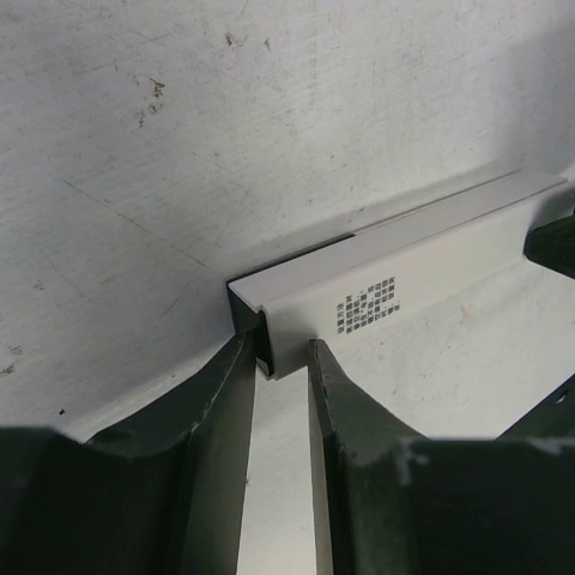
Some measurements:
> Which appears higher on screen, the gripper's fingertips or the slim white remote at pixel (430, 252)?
the slim white remote at pixel (430, 252)
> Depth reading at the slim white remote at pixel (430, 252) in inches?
roughly 6 inches
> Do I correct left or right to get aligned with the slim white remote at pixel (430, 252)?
right
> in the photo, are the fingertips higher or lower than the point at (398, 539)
higher
